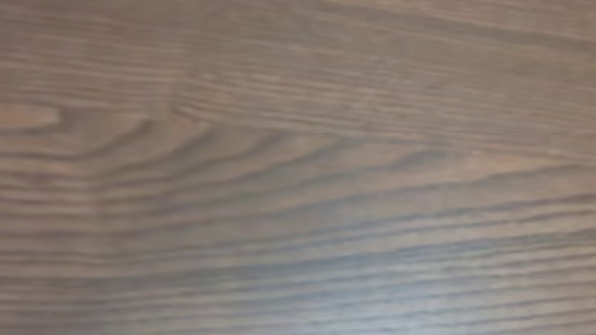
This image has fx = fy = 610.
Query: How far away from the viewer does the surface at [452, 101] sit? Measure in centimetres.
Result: 33.9 cm.
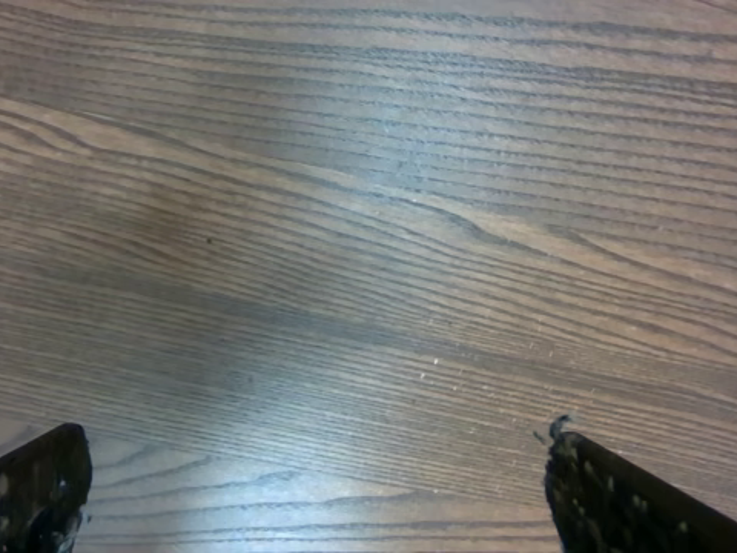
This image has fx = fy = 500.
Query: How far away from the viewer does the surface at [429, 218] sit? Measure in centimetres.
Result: 25.9 cm.
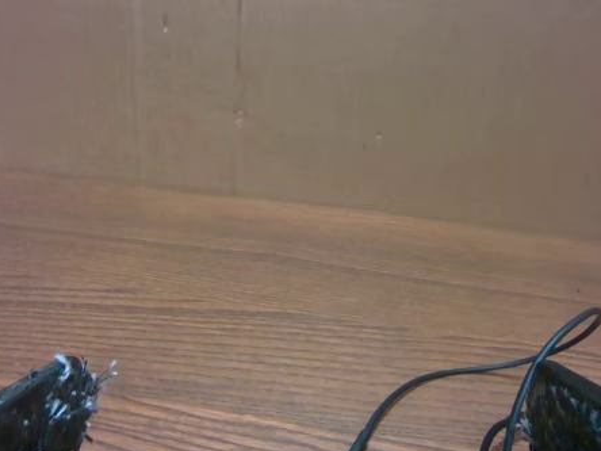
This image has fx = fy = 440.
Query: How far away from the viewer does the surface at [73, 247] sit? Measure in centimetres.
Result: 49.3 cm.
